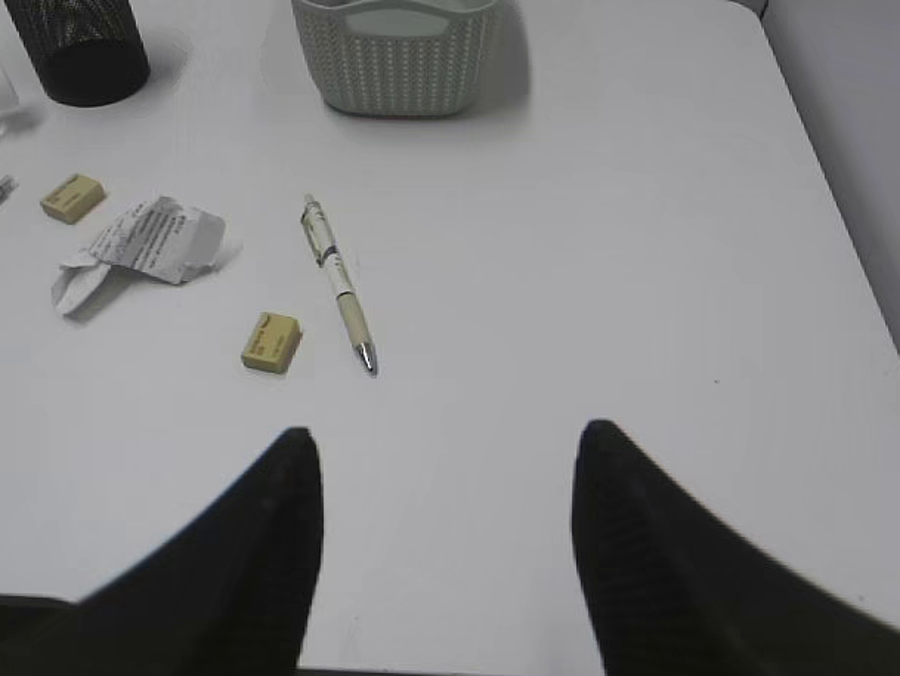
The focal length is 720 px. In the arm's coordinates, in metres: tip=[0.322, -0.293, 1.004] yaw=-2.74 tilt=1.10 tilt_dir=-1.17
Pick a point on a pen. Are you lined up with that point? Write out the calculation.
Pen: pixel (339, 280)
Where the gripper would land, going straight down: below the image
Offset right in the image ≈ -0.060 m
Offset up in the image ≈ 0.237 m
Image right, in the arm's axes = (cos(yaw), sin(yaw)) = (cos(-2.74), sin(-2.74)) = (-0.920, -0.391)
Image up, in the arm's axes = (-sin(yaw), cos(yaw)) = (0.391, -0.920)
Move = offset right * image right + offset up * image up = -0.060 * (-0.920, -0.391) + 0.237 * (0.391, -0.920) = (0.148, -0.195) m
Goal = tip + move = (0.322, -0.293) + (0.148, -0.195) = (0.470, -0.488) m
Length of the move = sqrt(0.148^2 + (-0.195)^2) = 0.245 m
Lined up (within 0.02 m)? 0.245 >= 0.02, so no
